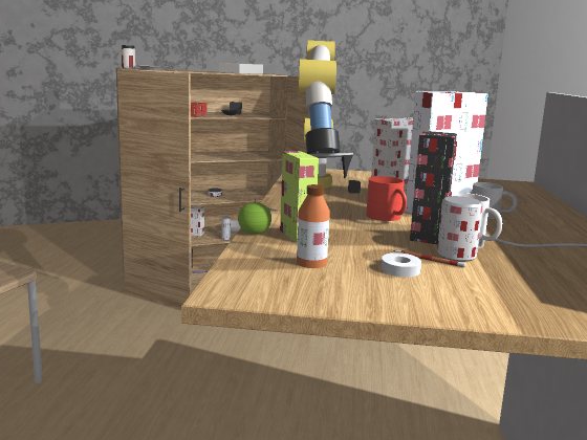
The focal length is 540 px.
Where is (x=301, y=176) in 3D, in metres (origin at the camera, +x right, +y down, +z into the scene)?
(0.015, -0.084, 1.027)

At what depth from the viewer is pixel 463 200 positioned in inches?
39.23

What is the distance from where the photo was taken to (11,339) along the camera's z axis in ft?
8.20

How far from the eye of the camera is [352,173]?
69.44 inches

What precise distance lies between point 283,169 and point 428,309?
437 mm

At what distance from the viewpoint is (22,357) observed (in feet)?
7.75

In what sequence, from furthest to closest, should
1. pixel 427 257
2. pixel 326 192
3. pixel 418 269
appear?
1. pixel 326 192
2. pixel 427 257
3. pixel 418 269

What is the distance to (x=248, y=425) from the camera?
1.98m

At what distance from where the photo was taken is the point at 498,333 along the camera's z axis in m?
0.74

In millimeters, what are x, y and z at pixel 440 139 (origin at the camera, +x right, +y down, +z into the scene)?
(288, -157, 1031)

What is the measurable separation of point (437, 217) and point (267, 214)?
13.51 inches

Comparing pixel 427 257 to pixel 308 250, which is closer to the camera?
pixel 308 250

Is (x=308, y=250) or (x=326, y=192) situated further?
(x=326, y=192)

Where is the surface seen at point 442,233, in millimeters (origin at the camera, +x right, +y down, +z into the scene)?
(282, 25, 1003)

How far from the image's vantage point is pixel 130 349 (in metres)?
2.45

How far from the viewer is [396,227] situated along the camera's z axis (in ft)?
3.90

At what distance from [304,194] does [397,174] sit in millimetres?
456

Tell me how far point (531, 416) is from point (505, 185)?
0.72 metres

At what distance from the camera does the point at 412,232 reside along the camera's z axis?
43.27 inches

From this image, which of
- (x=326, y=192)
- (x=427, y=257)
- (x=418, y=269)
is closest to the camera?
(x=418, y=269)

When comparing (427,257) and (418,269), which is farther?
(427,257)

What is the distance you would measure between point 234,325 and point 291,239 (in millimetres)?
329

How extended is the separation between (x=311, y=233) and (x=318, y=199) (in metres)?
0.06
